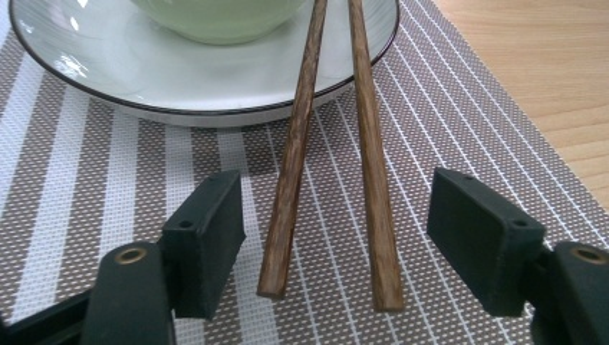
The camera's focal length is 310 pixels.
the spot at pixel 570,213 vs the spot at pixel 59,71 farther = the spot at pixel 570,213
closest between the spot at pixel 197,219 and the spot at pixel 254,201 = the spot at pixel 197,219
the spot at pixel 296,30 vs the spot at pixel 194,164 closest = the spot at pixel 194,164
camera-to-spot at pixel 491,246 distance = 6.9 cm
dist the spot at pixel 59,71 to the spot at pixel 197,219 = 9.5 cm
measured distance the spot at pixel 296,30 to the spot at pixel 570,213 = 16.3 cm
